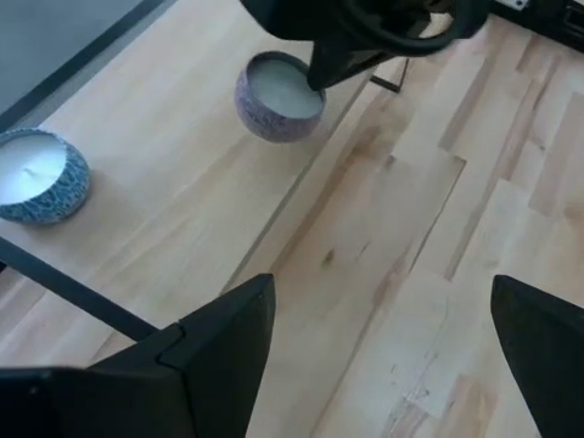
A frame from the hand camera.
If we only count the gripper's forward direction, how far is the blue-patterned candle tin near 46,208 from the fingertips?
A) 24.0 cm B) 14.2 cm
B
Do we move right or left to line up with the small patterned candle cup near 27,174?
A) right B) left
B
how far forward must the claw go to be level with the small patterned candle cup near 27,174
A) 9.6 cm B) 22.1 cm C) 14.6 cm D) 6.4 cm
C
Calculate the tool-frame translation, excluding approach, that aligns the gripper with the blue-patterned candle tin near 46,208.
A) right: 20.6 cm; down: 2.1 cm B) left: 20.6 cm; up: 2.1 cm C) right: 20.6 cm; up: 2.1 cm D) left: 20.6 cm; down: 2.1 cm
D
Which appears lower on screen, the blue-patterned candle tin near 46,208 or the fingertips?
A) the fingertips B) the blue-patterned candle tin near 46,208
A
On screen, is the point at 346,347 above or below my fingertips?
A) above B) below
B
